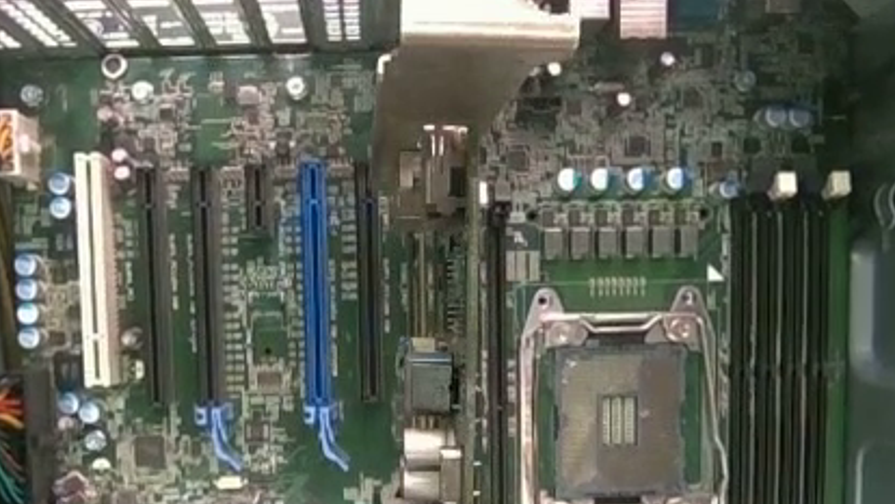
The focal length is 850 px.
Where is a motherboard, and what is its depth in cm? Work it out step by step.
Position in the image: (251, 319)
Edge pixels: (26, 355), (844, 362)
Size in pixels = sqrt((844 - 26)^2 + (362 - 355)^2) = 818 px
Real size: about 31.7 cm
Distance = focal length * real size / size in pixels = 850 * 31.7 / 818 = 32.9 cm
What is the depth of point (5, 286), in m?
0.32
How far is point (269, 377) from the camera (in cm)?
32.8
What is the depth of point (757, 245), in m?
0.33
